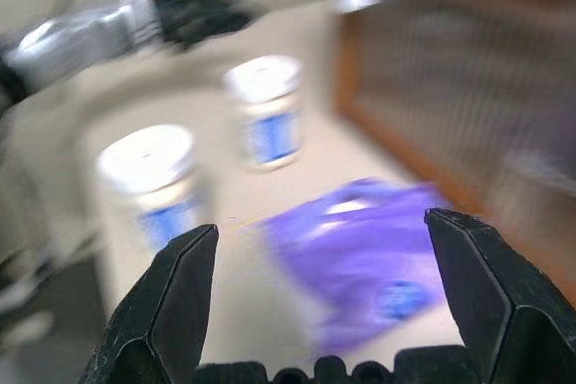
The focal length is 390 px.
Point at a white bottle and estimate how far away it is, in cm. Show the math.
Pixel: (266, 83)
Opposite edges: (263, 57), (263, 169)
Size in the image = 169 - 57 = 112 px
True size ~ 11.0 cm
Distance = focal length * true size / size in the image = 390 * 11.0 / 112 = 38.3 cm
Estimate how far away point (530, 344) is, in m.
0.068
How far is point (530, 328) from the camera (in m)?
0.067
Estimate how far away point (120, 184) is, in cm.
28.8
